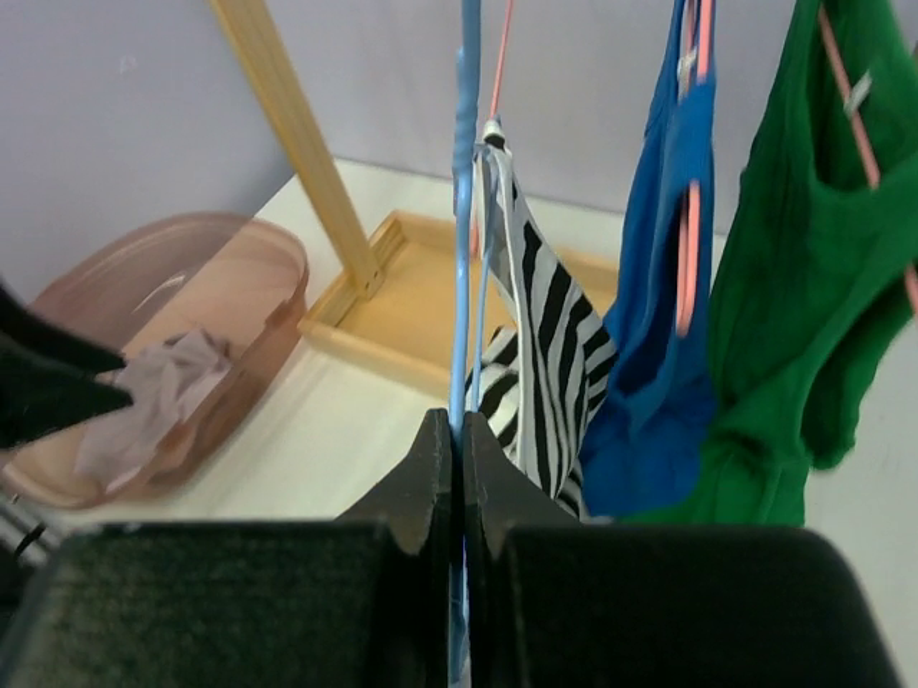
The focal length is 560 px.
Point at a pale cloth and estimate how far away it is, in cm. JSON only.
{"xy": [167, 386], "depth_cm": 66.7}
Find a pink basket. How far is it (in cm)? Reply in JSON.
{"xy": [273, 287], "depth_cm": 81.0}
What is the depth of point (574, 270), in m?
0.721
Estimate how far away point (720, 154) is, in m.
0.668
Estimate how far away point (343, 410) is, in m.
0.694
